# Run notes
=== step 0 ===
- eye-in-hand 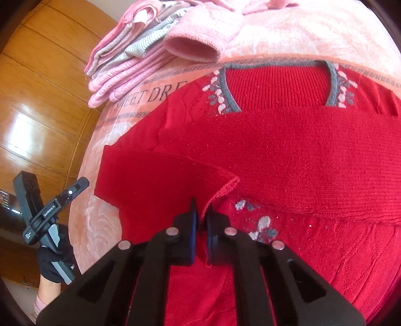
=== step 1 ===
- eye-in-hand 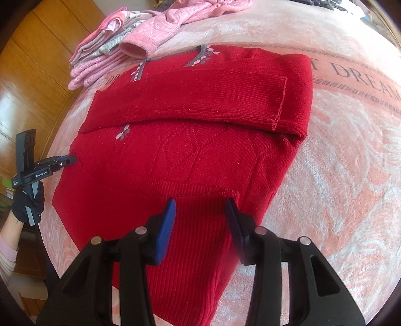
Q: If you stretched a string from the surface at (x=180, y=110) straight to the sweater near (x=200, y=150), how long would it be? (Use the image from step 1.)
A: Approximately 5 centimeters
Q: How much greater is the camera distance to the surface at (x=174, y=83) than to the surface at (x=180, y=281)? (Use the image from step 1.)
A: Approximately 9 centimeters
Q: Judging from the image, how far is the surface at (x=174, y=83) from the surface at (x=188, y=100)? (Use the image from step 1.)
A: Approximately 5 centimeters
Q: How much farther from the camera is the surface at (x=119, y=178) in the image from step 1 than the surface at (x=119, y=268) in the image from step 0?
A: 13 centimeters
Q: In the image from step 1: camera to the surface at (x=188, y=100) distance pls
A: Approximately 17 centimeters
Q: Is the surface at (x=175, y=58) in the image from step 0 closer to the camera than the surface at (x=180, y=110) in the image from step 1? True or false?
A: False
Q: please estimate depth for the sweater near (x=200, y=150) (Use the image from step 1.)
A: Approximately 16 centimeters
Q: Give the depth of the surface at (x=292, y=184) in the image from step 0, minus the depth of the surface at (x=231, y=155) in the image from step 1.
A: -3 centimeters
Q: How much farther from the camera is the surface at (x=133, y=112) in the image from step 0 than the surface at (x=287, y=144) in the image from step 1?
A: 21 centimeters
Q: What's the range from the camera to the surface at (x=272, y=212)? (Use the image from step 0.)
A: Approximately 12 centimeters
